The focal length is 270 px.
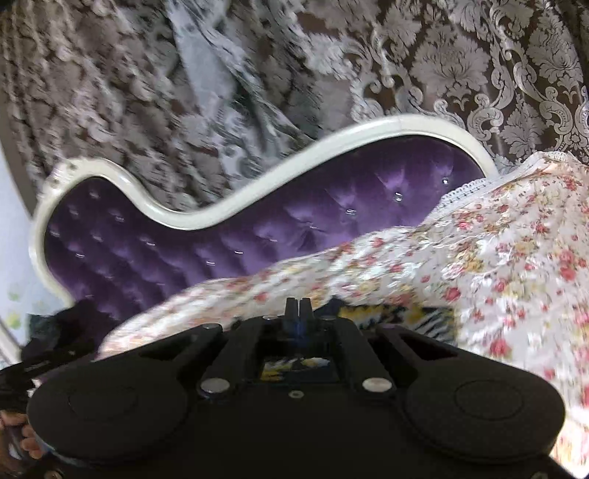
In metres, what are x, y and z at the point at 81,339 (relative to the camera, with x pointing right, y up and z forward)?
(-0.615, -0.278, 0.563)

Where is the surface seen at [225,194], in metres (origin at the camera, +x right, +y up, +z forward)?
(-0.170, 0.111, 0.625)

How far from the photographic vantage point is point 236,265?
2.077 ft

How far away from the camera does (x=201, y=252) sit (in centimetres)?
65.1

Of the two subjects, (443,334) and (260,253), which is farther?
(260,253)

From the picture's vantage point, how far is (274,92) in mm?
486

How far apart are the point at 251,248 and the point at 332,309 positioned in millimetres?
299

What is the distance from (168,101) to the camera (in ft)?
1.610

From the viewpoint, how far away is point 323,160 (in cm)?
50.3

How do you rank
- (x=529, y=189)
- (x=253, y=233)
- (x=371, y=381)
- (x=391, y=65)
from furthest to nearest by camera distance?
(x=253, y=233)
(x=391, y=65)
(x=529, y=189)
(x=371, y=381)

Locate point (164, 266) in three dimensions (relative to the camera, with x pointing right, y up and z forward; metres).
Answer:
(-0.359, -0.069, 0.676)

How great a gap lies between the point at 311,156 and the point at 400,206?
7.59 inches

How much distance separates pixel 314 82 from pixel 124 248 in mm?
640

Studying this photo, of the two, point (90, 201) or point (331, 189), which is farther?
point (90, 201)

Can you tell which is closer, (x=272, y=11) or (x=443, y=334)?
(x=443, y=334)

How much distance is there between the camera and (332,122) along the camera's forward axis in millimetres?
491

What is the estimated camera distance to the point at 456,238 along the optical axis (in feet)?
1.222

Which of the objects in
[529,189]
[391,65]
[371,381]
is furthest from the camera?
[391,65]

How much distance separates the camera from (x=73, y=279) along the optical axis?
61.9 centimetres

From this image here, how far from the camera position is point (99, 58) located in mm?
439

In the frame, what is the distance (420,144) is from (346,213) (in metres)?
0.192

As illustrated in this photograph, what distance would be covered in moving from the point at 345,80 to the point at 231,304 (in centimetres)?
46.8

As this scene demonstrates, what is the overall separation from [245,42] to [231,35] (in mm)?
29
